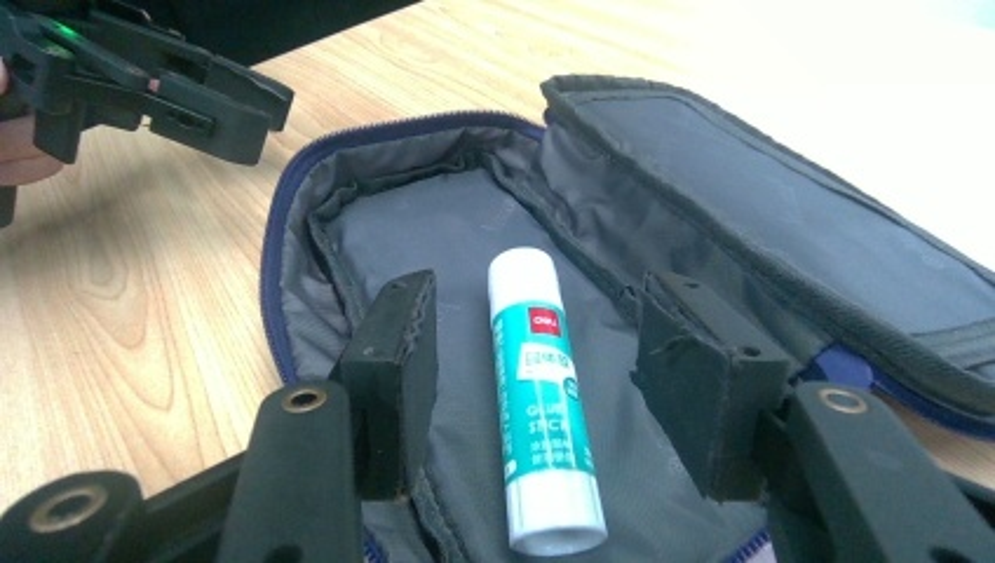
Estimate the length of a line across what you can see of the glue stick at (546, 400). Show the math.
Physical size ≈ 2.4 cm
Edges: (499, 404), (581, 398)
Apparent size = sqrt((581 - 499)^2 + (404 - 398)^2) = 82 px
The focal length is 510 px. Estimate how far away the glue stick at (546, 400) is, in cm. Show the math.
Distance = focal length * physical size / apparent size = 510 * 2.4 / 82 = 14.9 cm
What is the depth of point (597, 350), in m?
0.191
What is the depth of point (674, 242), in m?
0.191
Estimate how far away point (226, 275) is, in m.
0.237
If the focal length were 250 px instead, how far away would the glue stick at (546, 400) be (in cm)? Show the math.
Distance = focal length * physical size / apparent size = 250 * 2.4 / 82 = 7.3 cm
